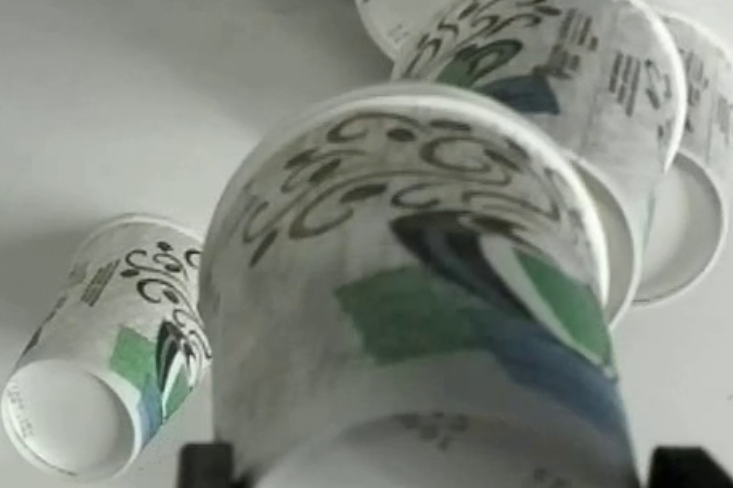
<question>If I'm looking through this camera, how far away is the paper cup at (x=116, y=361)?</question>
<answer>18 inches, roughly.</answer>
<question>Can I get the width of the paper cup at (x=116, y=361)?</question>
<answer>Maybe 3 inches.</answer>
